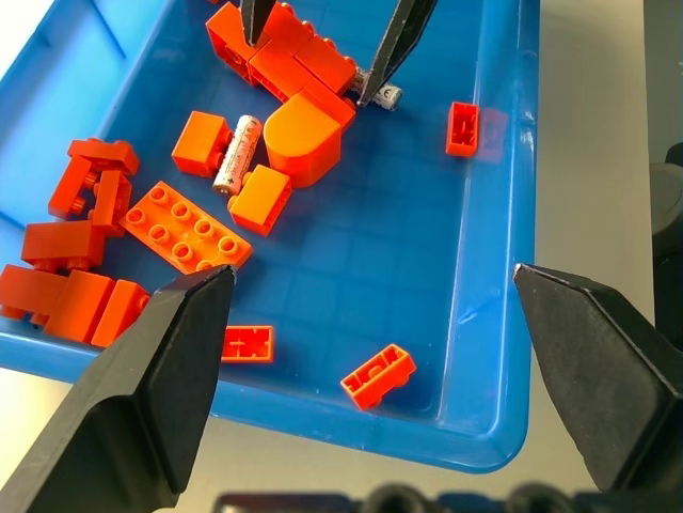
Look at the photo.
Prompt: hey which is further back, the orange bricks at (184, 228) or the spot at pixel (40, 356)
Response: The orange bricks at (184, 228) is the farther one.

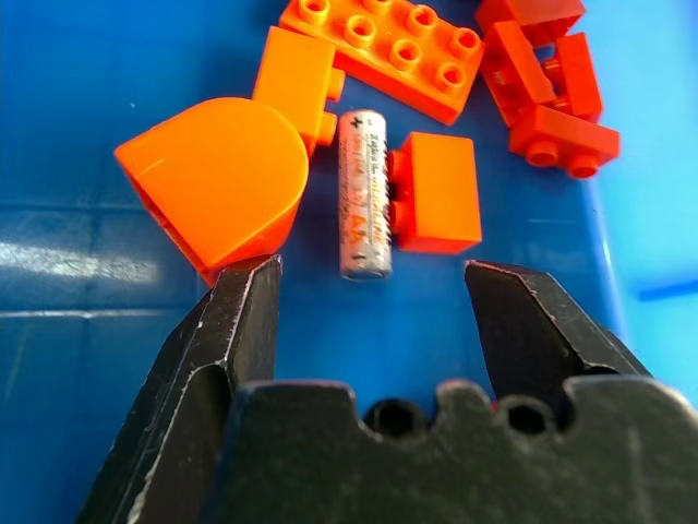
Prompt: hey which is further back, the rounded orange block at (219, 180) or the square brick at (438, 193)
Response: The square brick is the farther one.

